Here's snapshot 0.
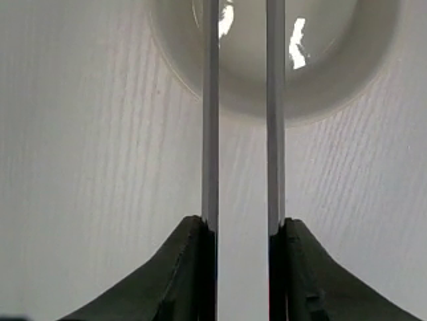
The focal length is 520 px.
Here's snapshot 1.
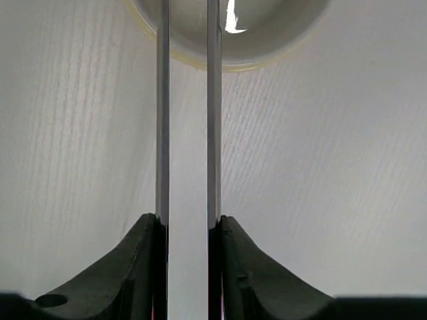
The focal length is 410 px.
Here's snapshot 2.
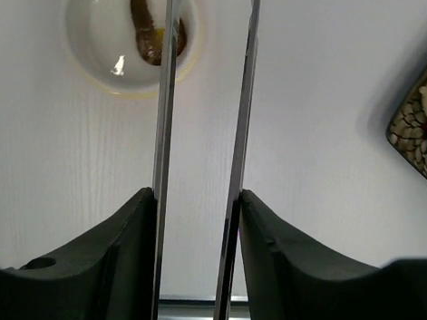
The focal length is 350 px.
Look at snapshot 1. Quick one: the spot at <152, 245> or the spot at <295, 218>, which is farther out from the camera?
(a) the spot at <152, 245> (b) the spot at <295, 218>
b
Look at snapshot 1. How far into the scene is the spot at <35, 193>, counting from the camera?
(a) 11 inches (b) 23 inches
a
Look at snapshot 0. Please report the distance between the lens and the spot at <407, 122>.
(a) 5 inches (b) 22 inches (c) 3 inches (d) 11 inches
d
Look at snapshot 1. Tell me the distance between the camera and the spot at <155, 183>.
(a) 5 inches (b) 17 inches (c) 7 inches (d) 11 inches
d
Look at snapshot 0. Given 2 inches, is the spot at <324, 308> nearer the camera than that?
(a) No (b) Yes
a
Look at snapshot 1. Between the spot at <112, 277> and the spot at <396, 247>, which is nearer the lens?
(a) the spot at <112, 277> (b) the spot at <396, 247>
a
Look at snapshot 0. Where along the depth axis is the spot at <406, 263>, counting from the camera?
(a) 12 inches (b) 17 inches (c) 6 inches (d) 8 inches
a
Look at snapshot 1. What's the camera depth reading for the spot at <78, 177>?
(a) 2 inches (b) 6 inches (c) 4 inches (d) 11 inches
d
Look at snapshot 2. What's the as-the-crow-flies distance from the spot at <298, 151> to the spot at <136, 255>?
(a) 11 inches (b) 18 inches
a
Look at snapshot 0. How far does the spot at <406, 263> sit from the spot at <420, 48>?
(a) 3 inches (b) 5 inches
b
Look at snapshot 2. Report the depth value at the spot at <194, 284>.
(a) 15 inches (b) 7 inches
a
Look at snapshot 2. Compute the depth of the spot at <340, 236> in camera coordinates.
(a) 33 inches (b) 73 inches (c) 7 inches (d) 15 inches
d
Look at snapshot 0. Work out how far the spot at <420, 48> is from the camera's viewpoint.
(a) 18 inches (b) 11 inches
b
